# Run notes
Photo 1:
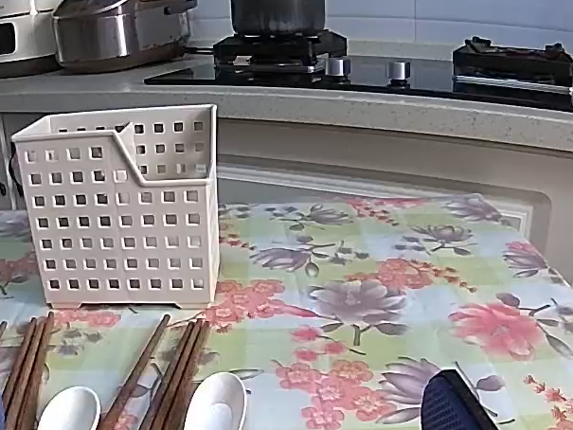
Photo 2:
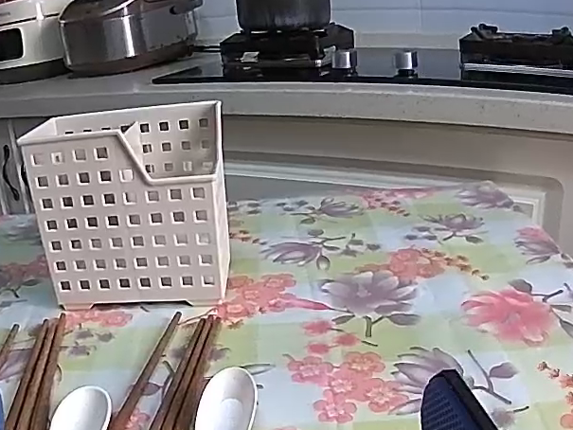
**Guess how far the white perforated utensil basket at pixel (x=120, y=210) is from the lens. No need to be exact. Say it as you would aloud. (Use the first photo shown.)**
Four hundred thirty-two millimetres

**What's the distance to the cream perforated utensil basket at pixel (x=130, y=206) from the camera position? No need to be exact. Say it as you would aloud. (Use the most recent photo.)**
Four hundred thirty-two millimetres

